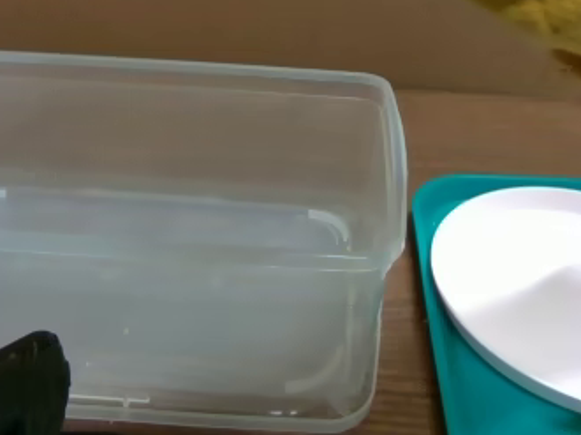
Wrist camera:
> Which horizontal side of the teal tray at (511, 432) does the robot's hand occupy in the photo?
Left
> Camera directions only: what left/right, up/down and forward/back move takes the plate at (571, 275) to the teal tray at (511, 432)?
Left by 64 mm, down by 56 mm and back by 91 mm
